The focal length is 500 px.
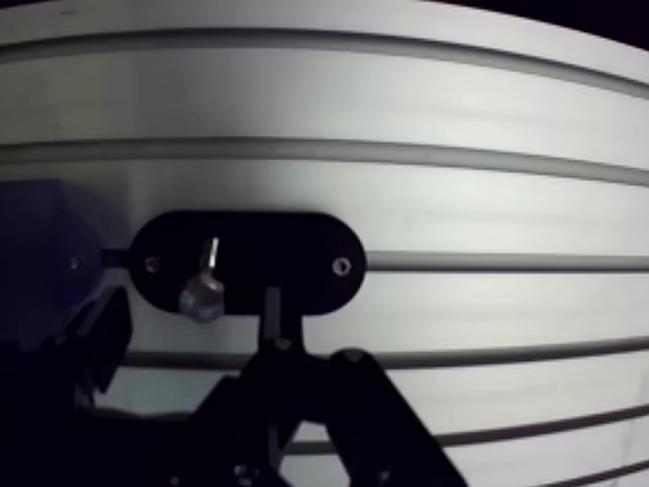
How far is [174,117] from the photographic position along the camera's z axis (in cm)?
20.6

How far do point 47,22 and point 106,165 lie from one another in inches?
3.06

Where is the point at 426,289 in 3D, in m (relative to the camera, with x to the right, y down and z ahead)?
(0.049, 0.022, 0.235)

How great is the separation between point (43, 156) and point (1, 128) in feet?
0.086

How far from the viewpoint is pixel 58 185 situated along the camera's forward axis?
0.202 metres

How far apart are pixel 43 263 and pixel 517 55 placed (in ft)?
0.790

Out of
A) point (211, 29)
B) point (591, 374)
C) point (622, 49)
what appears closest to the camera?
point (211, 29)

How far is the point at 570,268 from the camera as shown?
0.249 m

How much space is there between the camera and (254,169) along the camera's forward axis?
0.706ft

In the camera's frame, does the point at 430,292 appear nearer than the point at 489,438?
Yes

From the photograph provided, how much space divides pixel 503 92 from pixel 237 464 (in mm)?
206

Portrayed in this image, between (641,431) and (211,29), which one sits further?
(641,431)

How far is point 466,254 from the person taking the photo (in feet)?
0.783

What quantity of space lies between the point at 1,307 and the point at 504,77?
0.784 ft

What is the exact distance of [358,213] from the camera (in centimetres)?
22.4

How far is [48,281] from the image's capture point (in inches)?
7.49

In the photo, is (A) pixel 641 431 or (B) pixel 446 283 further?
(A) pixel 641 431

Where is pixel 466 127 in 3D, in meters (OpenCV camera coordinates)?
(0.068, -0.054, 0.223)

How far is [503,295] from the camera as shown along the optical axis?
9.48 inches

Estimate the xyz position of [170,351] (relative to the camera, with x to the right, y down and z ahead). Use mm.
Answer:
(-75, 53, 231)

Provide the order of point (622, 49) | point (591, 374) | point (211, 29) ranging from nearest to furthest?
1. point (211, 29)
2. point (622, 49)
3. point (591, 374)

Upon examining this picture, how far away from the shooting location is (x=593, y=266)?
0.251 metres

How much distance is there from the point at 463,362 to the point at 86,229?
19.7 centimetres
